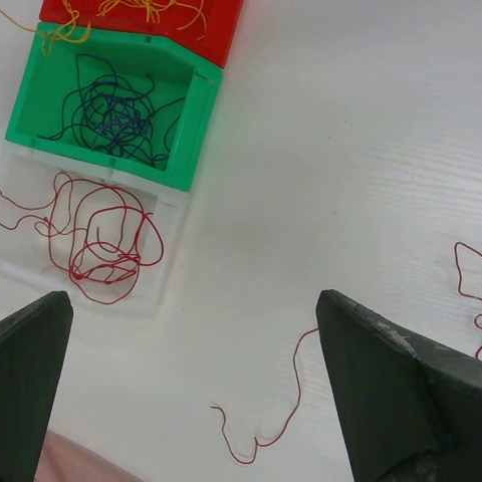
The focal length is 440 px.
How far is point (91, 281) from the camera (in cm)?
46.4
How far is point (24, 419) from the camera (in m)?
0.107
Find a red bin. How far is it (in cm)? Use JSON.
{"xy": [208, 40], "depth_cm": 39.6}
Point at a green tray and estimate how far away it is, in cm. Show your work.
Location: (140, 54)
Endpoints: (25, 72), (208, 124)
Apparent span = sqrt((208 - 25)**2 + (124 - 72)**2) = 190 px
True span ~ 18.3 cm
Depth = focal length * true span / apparent span = 440 * 18.3 / 190 = 42.4 cm
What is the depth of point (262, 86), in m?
0.423
